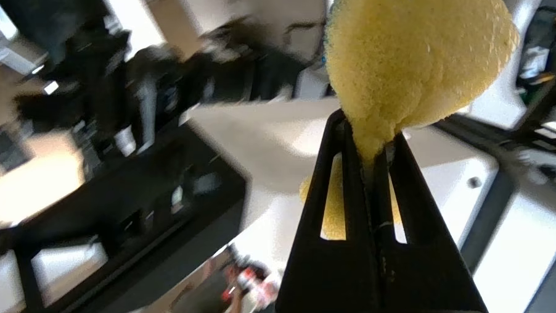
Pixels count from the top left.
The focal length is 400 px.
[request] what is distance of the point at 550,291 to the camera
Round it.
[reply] Depth: 32 cm.
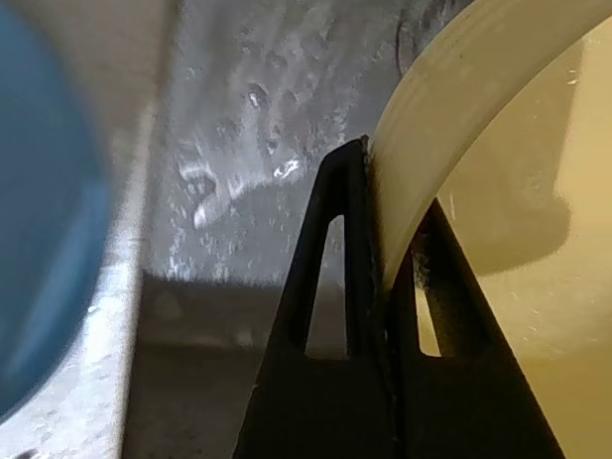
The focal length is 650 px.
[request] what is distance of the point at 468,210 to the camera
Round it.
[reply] Depth: 16 cm.
